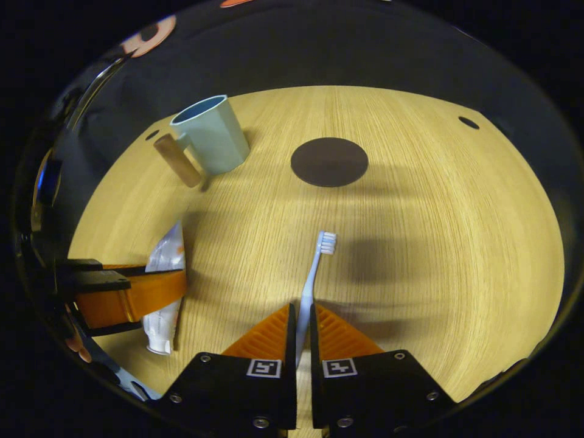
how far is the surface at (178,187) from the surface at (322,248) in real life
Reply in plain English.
Close to 220 mm.
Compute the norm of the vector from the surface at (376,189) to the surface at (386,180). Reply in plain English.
About 20 mm apart.
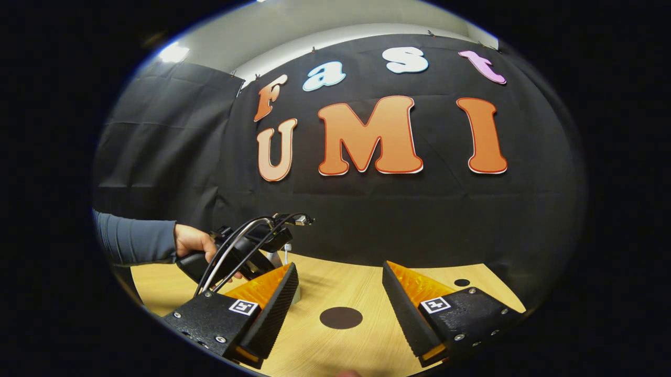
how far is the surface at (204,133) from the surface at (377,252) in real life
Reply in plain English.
Close to 1221 mm.
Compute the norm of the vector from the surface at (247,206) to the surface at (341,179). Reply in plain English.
About 596 mm apart.
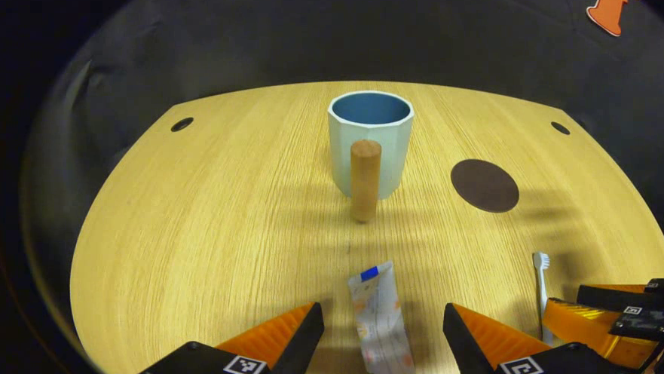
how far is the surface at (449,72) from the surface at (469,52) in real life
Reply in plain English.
Close to 72 mm.
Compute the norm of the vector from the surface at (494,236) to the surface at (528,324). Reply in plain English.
About 108 mm apart.
